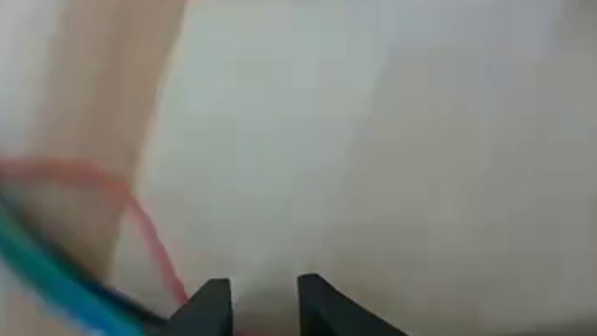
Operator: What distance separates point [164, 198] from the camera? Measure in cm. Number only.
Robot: 12.3
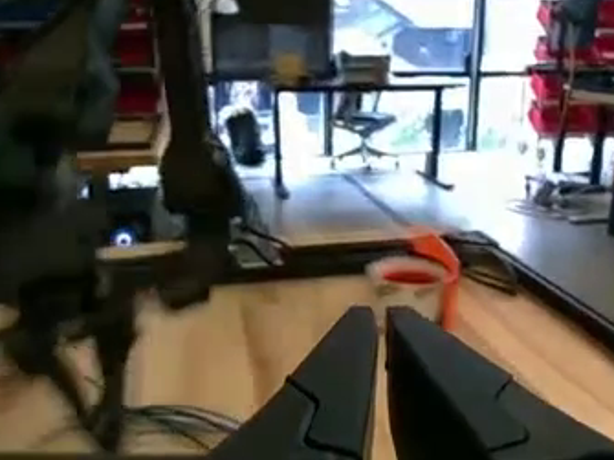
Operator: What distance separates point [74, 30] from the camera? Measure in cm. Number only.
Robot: 43.8
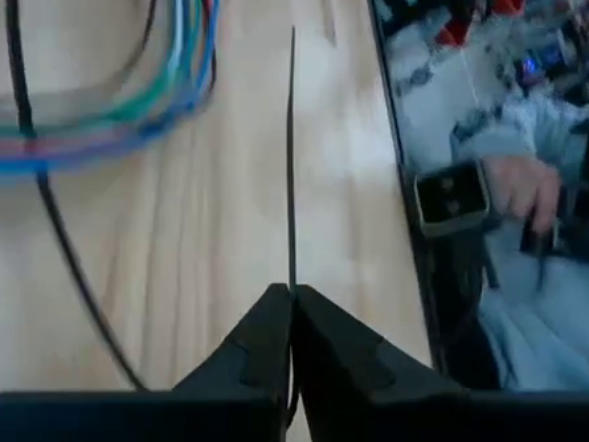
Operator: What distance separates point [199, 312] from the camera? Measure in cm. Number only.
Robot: 15.4
